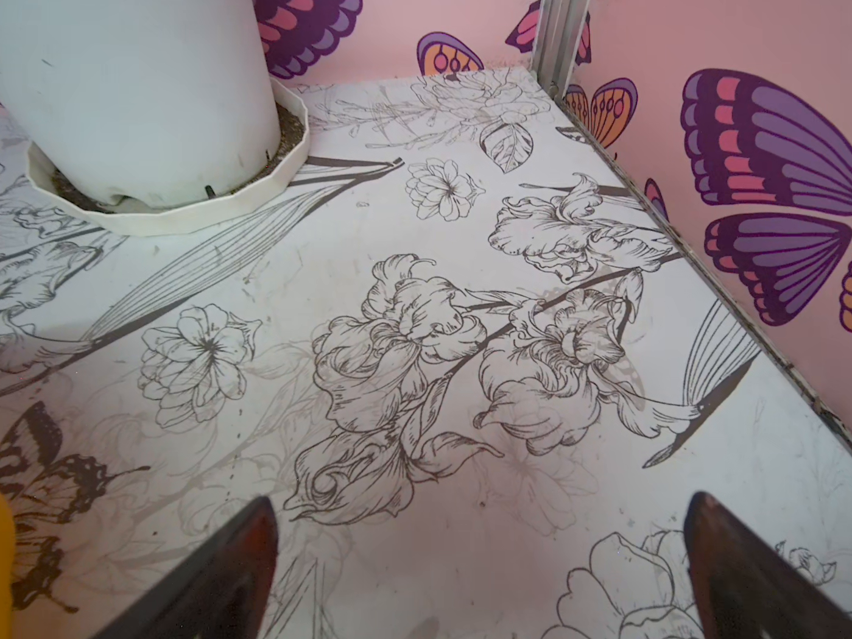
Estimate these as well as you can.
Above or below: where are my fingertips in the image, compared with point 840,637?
Above.
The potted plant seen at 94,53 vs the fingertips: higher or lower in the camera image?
Higher.
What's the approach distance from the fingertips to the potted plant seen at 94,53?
Approximately 0.149 m.
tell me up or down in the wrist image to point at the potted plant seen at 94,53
Up.
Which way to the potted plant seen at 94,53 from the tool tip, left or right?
Left.
